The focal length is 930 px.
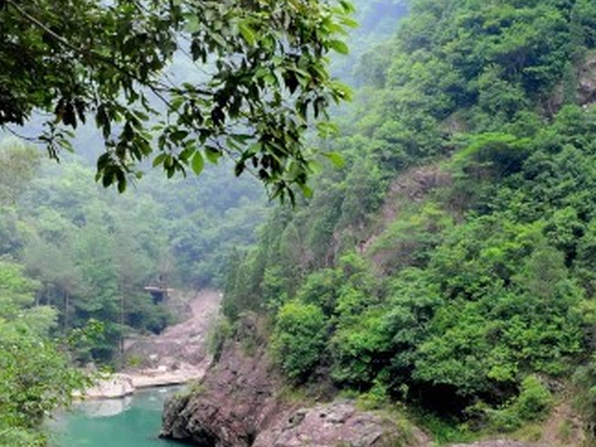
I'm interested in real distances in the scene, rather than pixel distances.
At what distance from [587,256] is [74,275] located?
103 feet

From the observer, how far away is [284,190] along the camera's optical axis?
399 centimetres

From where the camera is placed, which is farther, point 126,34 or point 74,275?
point 74,275

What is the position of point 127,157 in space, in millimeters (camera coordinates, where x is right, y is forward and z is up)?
(-809, 4376, 312)

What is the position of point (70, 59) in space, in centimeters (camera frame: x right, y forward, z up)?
(-114, 462, 81)

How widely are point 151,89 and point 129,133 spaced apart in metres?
0.22

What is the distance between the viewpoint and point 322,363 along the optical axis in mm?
28112

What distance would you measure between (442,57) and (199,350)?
22.6m

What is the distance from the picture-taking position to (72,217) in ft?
212

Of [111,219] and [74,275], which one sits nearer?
[74,275]

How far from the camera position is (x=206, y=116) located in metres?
3.93

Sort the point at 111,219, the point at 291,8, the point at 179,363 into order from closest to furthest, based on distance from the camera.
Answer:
the point at 291,8 < the point at 179,363 < the point at 111,219

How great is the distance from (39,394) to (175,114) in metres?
7.82

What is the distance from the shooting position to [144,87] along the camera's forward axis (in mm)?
4347

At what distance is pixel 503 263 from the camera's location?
2667 centimetres

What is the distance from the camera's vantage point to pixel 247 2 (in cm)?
367

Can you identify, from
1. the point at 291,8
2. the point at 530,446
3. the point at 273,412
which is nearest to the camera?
the point at 291,8

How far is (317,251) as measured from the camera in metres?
33.0

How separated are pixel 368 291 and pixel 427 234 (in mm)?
2571

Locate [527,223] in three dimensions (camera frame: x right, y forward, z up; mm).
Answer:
(6665, 27974, -37)

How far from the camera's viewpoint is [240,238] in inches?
2500

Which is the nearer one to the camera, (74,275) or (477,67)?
(477,67)

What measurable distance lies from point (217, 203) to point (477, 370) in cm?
4969
